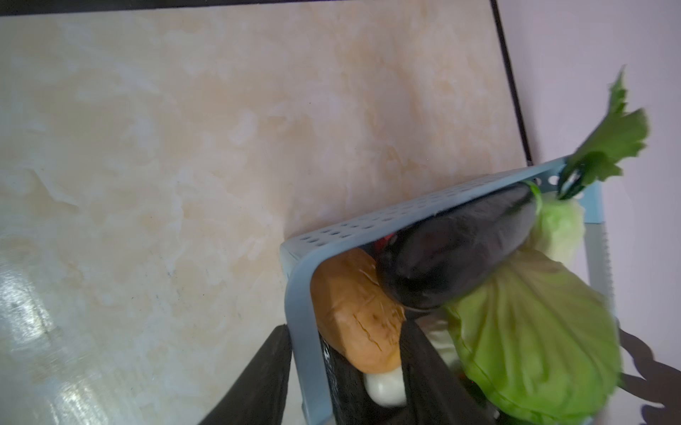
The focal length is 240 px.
1. Can you tell if the potato at [358, 316] is more than 0.086 m away from the camera?
yes
2. Depth estimate for the eggplant at [453, 250], please. (in meters) Number only.
0.114
3. Calculate the distance from the eggplant at [453, 250] to the potato at [358, 316]. (in meters) Number only.
0.060
4. Estimate depth: the point at [470, 224]. (in meters) Number only.
0.120
5. What's the range from the camera to the point at [270, 341], in meters? Number only.
0.078
6. Measure the point at [478, 240] to the point at [449, 56], straight line. (in meters) Number only.
0.220
